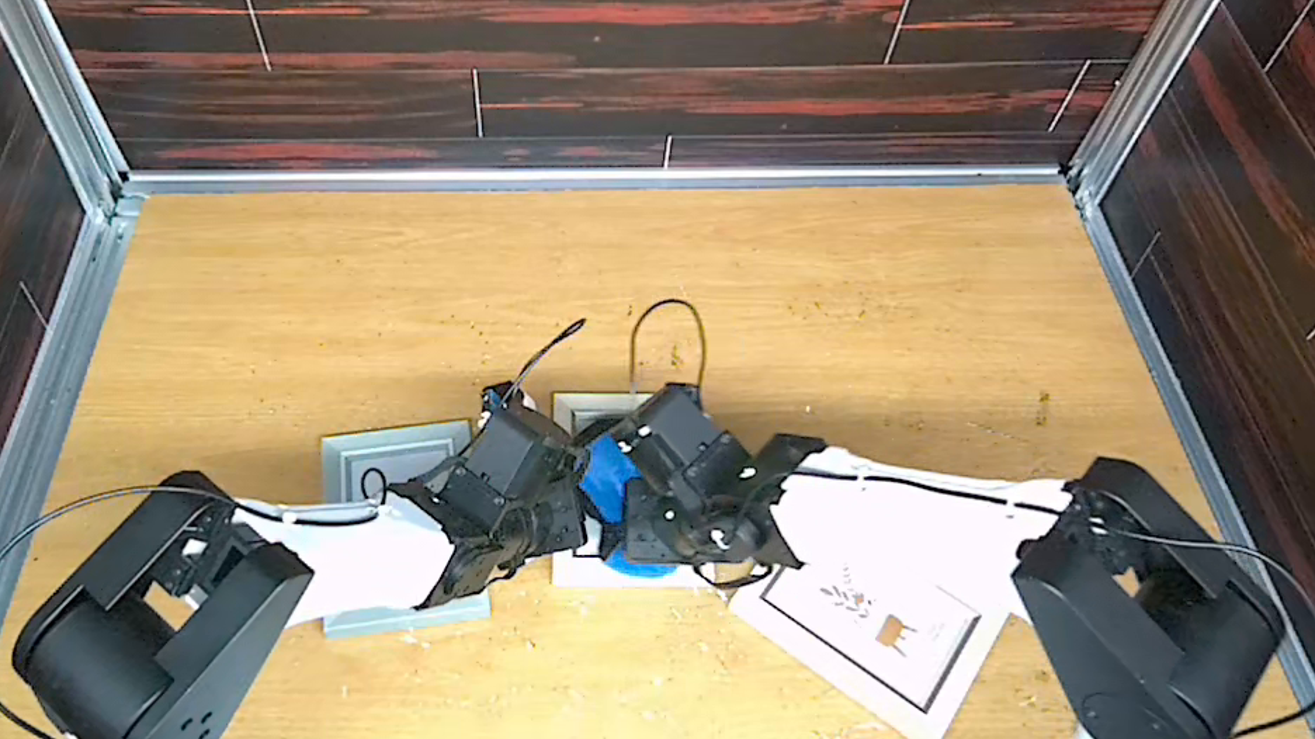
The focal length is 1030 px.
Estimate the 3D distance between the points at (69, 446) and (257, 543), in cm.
59.0
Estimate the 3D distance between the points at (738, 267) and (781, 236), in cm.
7.5
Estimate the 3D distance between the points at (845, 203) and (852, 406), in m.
0.292
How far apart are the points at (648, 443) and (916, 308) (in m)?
0.505
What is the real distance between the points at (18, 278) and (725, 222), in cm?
77.7
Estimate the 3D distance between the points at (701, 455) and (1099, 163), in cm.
77.4
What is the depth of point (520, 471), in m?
0.738
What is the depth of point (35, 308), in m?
1.123
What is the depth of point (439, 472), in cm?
76.1
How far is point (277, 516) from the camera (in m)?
0.552
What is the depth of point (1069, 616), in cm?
46.6
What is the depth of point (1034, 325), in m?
1.104
